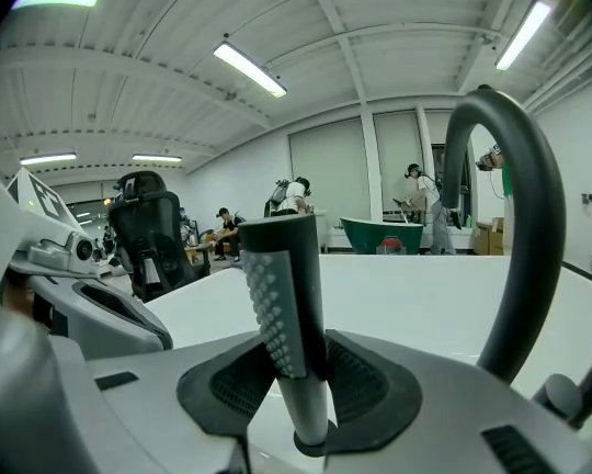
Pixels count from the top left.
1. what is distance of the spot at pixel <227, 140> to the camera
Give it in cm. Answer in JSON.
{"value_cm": 386.0}
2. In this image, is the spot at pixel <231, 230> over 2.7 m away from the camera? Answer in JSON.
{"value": true}
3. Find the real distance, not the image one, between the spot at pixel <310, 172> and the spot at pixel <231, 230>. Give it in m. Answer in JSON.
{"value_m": 2.046}
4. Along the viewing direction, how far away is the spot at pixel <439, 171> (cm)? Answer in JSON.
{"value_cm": 232.3}
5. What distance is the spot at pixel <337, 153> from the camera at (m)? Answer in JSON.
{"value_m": 3.038}
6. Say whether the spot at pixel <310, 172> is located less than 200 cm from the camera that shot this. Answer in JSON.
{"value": false}
